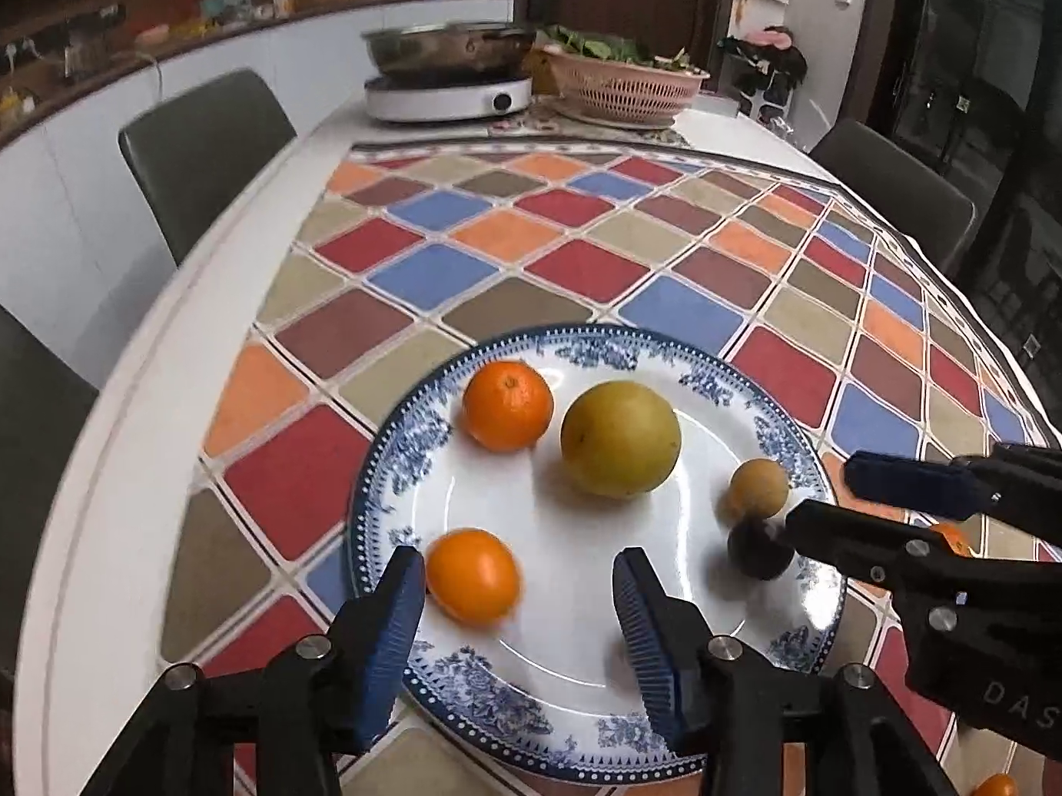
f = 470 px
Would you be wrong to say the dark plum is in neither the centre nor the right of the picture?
Yes.
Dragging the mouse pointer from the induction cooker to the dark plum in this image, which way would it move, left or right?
Right.
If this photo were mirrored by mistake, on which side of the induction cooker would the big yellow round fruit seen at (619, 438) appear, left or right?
Left.
